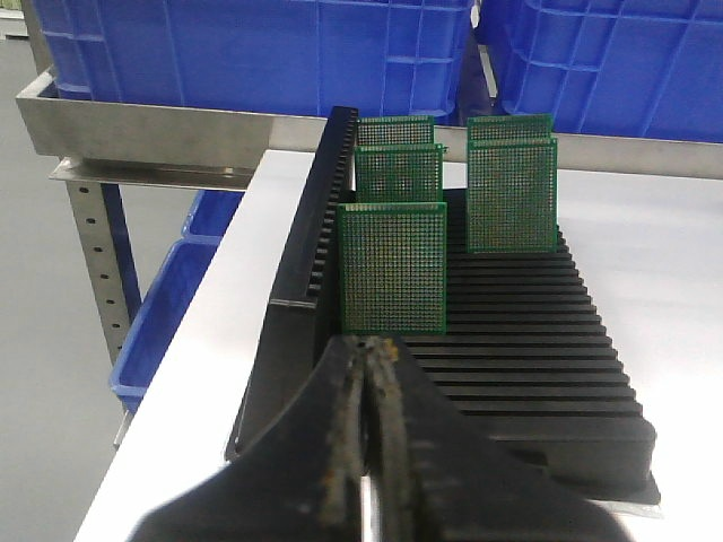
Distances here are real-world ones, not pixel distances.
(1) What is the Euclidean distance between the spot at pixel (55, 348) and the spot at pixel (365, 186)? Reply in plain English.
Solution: Best guess: 1246 millimeters.
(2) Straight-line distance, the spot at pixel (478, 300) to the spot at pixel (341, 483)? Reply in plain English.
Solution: Looks like 280 millimeters.
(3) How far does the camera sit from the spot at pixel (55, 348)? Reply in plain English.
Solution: Close to 1341 millimeters.
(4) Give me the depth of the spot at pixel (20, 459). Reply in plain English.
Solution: Approximately 1095 millimeters.
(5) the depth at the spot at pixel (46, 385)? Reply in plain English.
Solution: It's roughly 1247 millimeters from the lens.
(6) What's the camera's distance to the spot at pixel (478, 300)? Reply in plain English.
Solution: The depth is 337 millimeters.
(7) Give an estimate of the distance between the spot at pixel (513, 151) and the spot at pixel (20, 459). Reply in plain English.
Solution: About 1162 millimeters, straight-line.
